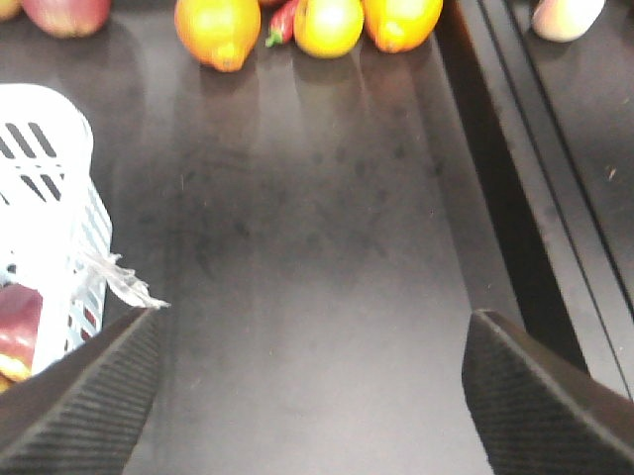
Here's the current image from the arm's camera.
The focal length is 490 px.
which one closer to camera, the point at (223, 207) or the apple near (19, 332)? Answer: The apple near (19, 332)
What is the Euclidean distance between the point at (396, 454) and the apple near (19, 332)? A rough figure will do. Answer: Approx. 297mm
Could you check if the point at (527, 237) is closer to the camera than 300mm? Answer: No
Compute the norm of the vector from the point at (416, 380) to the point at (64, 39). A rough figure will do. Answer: Approx. 548mm
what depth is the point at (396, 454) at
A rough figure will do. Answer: Approx. 397mm
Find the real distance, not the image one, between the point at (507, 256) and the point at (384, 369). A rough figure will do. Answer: Approx. 162mm
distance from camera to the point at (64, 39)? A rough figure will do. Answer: Approx. 589mm
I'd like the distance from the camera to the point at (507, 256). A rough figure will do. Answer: Approx. 475mm
